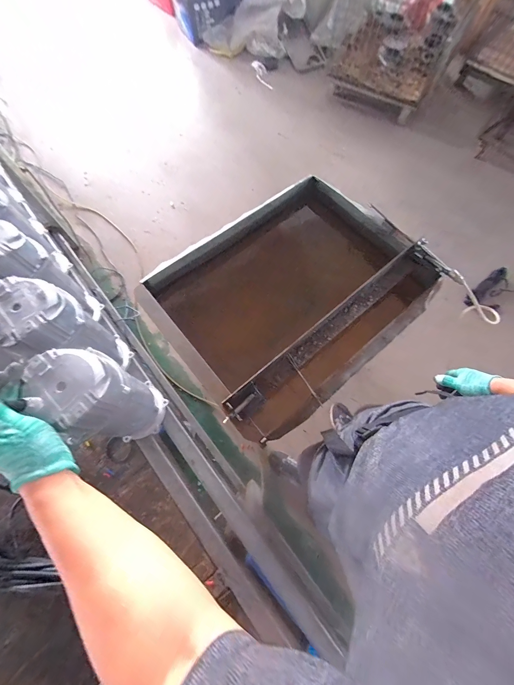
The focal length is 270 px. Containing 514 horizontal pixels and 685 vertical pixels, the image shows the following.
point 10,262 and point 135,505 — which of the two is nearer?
point 10,262

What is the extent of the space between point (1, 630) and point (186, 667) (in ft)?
2.009

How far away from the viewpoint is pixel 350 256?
100.5 cm

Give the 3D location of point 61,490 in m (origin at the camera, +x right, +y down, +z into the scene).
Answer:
(-0.220, 0.167, 0.306)

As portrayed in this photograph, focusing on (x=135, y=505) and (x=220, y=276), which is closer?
(x=135, y=505)

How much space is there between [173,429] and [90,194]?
7.095 feet

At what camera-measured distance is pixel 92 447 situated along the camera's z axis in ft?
2.103

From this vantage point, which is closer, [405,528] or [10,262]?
[405,528]

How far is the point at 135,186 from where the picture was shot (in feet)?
6.792

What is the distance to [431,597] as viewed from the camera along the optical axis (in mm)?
184

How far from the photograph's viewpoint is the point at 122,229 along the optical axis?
1.940 m

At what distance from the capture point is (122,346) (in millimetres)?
700

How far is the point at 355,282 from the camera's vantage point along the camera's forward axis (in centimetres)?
101.1

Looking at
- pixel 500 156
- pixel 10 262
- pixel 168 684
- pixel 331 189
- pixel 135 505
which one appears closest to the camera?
pixel 168 684

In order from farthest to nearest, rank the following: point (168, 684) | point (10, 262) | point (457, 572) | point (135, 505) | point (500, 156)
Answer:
point (500, 156)
point (135, 505)
point (10, 262)
point (168, 684)
point (457, 572)

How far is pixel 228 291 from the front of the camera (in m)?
0.976

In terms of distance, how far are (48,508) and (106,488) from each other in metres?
0.358

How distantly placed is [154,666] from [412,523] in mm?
259

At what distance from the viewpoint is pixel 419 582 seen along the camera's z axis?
195 mm

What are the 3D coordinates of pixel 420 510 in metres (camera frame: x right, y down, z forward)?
(0.137, 0.141, 0.227)

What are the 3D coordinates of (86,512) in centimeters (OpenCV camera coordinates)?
(-19.2, 19.1, 30.5)

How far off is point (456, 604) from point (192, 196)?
238.3cm

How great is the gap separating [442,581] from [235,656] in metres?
0.181
